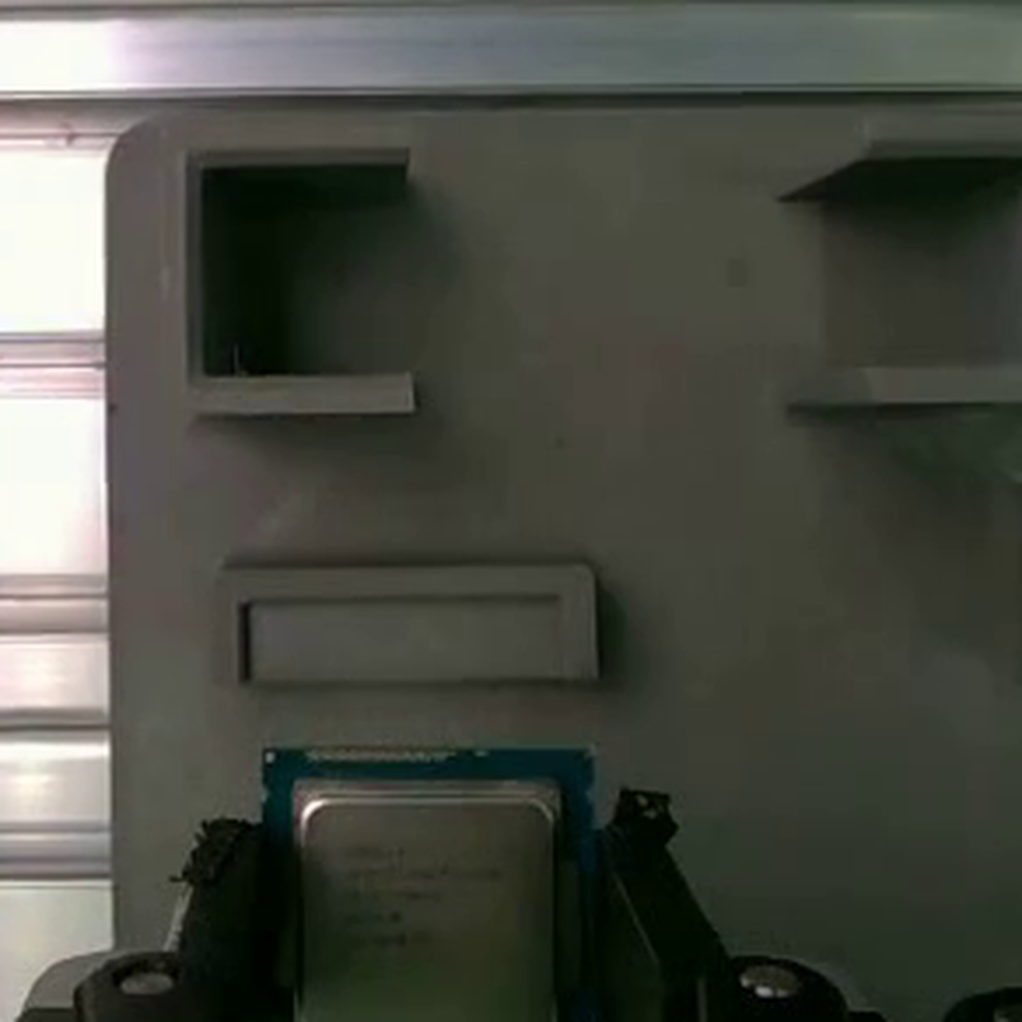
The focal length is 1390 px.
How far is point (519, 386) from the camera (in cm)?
22.3
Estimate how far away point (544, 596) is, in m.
0.212
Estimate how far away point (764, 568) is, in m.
0.221
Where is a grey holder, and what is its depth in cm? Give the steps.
Position in the image: (967, 225)
Opposite edges: (945, 115), (954, 402)
Apparent size = sqrt((954 - 945)**2 + (402 - 115)**2) = 287 px
Real size ~ 4.0 cm
Distance = focal length * real size / apparent size = 1390 * 4.0 / 287 = 19.4 cm
